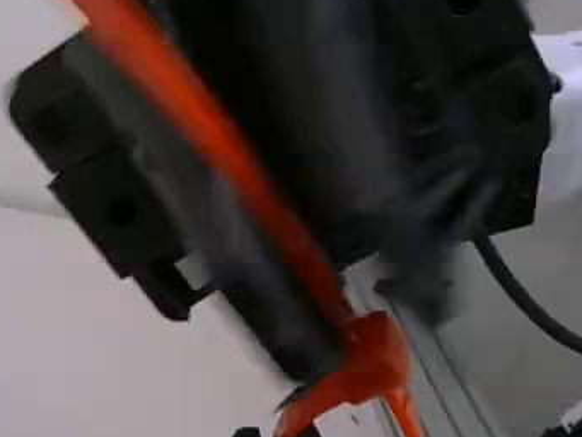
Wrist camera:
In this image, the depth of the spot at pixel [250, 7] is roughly 86 millimetres.
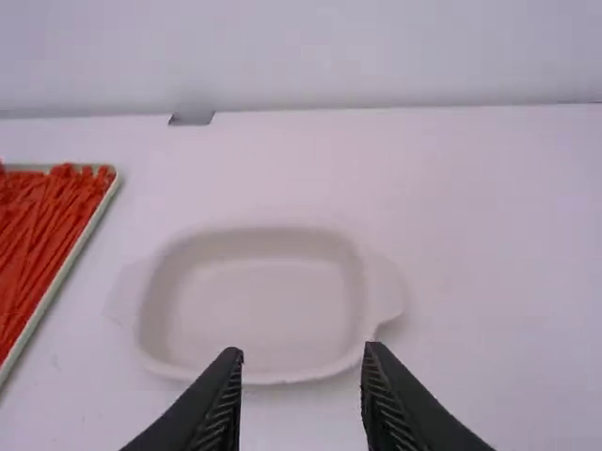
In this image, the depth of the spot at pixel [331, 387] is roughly 279 millimetres.
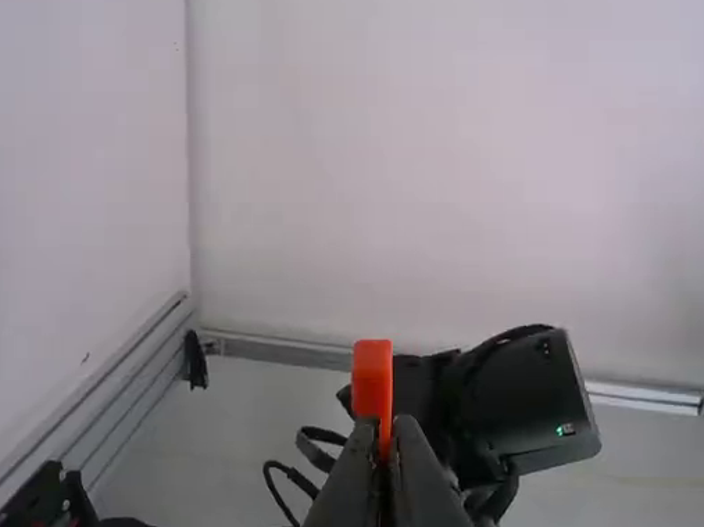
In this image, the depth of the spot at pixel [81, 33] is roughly 605 millimetres.
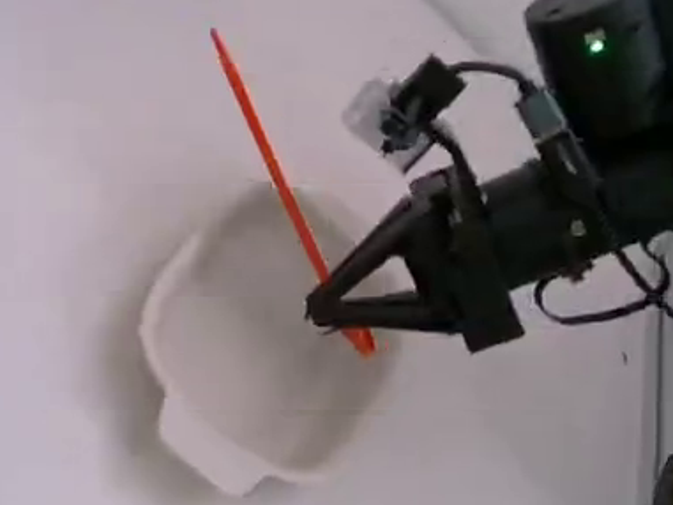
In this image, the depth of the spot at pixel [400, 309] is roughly 362 millimetres.
